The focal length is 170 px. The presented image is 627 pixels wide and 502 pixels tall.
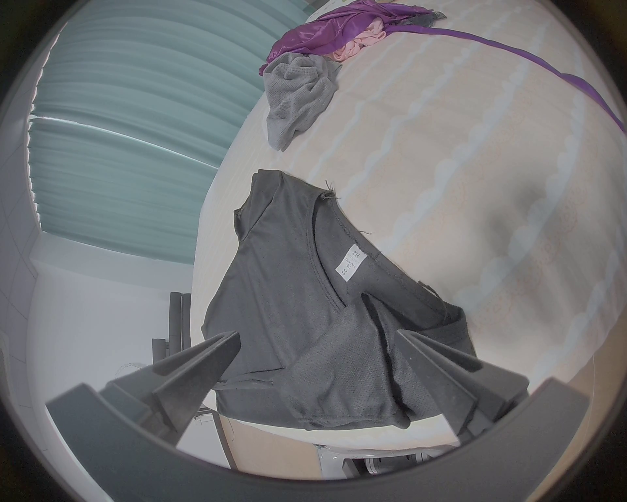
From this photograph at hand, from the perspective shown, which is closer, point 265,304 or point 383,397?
point 383,397

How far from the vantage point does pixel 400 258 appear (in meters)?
0.13

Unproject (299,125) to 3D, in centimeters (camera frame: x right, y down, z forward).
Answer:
(-2.4, -22.6, 26.3)

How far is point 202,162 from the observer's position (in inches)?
50.39

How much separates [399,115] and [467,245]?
155 mm

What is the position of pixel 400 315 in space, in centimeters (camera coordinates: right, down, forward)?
(6.8, 5.0, 11.8)

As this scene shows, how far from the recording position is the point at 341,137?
0.20 metres

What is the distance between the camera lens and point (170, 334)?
1.49 meters

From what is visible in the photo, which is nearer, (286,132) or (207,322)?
(286,132)

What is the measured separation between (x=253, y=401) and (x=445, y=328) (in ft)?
1.11

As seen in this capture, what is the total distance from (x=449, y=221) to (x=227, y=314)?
0.44 m

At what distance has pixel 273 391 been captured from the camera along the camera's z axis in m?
0.20

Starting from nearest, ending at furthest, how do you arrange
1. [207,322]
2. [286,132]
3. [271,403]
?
[271,403]
[286,132]
[207,322]

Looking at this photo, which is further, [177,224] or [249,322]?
[177,224]

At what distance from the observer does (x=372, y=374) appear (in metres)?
0.10

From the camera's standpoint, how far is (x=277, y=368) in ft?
0.68

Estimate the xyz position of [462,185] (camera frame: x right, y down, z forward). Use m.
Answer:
(0.115, -0.051, 0.100)

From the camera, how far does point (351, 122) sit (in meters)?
0.20

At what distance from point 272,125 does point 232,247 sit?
0.31m

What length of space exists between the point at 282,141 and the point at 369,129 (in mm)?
185

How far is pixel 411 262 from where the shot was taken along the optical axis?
12.4 centimetres

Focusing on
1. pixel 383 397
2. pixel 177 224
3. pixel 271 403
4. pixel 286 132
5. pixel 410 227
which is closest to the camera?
pixel 383 397

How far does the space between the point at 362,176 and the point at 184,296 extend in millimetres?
2605
